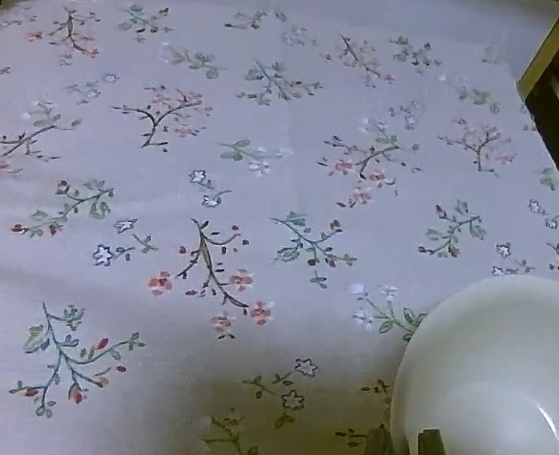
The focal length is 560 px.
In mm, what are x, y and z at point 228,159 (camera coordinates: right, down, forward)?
(-27, -35, 285)

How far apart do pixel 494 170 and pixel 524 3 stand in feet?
0.619

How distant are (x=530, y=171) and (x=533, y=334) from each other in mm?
177

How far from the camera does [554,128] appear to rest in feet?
1.954

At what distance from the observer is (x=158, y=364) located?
0.681 ft

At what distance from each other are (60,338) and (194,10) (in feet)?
0.841

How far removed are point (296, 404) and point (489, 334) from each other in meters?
0.078

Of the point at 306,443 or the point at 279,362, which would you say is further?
the point at 279,362

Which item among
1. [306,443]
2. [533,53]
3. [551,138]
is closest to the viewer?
[306,443]

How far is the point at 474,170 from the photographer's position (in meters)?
0.324

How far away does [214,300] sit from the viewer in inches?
9.10

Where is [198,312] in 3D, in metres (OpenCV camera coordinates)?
(-0.034, 0.034, 0.226)

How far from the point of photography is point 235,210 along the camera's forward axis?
0.262 meters

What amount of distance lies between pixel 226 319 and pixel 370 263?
0.076 meters

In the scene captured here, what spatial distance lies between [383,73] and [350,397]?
24.0 centimetres

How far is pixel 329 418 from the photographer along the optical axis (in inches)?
8.08

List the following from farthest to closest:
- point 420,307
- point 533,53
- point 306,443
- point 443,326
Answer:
point 533,53
point 420,307
point 306,443
point 443,326

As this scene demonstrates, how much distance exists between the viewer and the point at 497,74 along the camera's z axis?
39.6 centimetres

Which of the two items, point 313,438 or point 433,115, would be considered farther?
point 433,115

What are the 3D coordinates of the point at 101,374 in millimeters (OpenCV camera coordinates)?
(-70, 53, 201)

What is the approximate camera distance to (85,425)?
7.36 inches

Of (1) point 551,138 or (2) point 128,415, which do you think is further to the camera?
(1) point 551,138

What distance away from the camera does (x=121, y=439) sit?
7.34 inches
